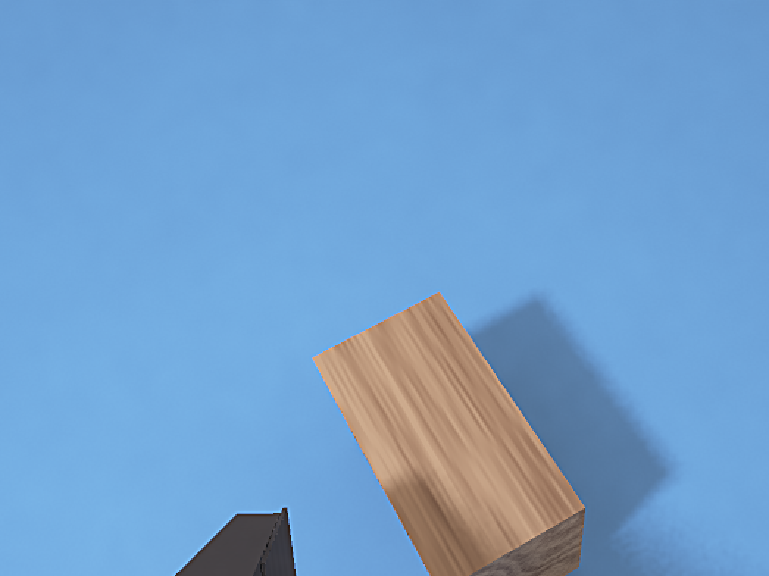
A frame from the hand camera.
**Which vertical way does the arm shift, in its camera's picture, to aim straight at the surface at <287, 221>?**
up

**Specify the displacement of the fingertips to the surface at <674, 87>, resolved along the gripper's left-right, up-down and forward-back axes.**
5 centimeters to the right, 6 centimeters up and 18 centimeters forward

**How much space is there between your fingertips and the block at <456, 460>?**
about 4 centimeters

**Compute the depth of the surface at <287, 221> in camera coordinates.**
about 26 centimeters

